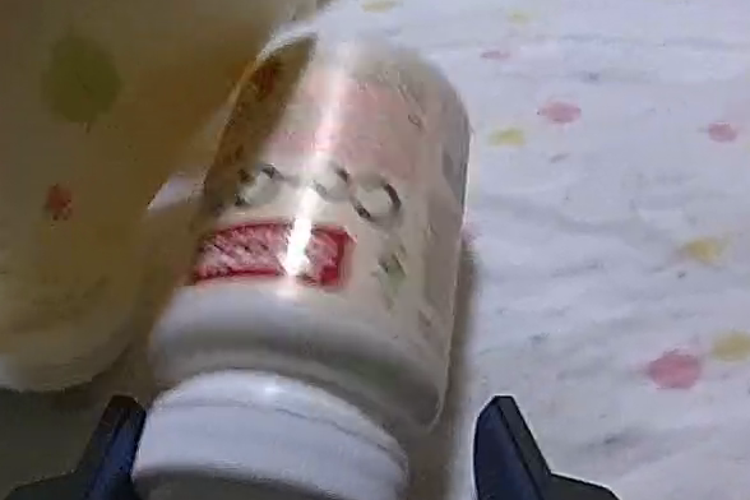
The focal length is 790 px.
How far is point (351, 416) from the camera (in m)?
0.100
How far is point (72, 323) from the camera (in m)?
0.132
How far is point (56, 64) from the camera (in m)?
0.113
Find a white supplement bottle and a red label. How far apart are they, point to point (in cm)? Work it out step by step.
White supplement bottle: at (299, 352), depth ~ 10.2 cm
Red label: at (249, 248), depth ~ 11.0 cm
Gap in the image plane ~ 1.5 cm
Depth gap = 11.0 - 10.2 = 0.8 cm
Straight-line distance = sqrt(gap in the image plane**2 + depth gap**2) = sqrt(1.5**2 + 0.8**2) = 1.7 cm
